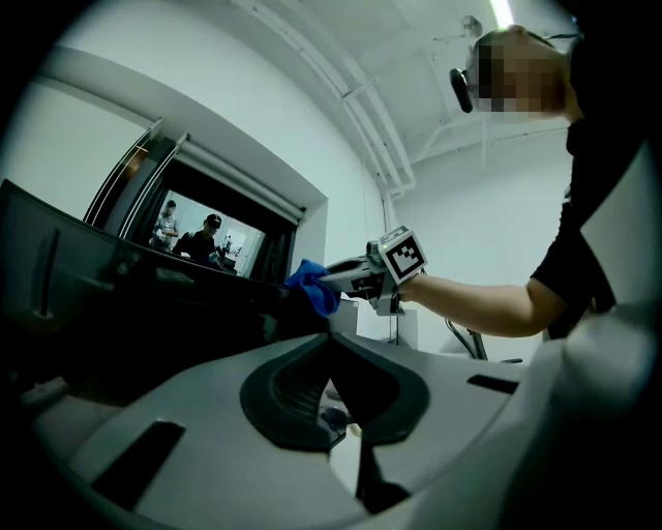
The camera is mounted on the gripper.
How far away from the viewer does the point at 427,131 sit? I need it in centimeters. No need to be exact.
Answer:
about 161cm
What distance separates the point at 393,126 from the camera? I need it in centimeters. No need to be exact.
Answer:
about 112cm
the depth at the point at 241,180? I need it in centimeters. No need to be exact.
Answer:
about 60cm
In this picture, how far from the camera is the point at 206,139? I need it in centimeters. No need to be exact.
Answer:
about 42cm
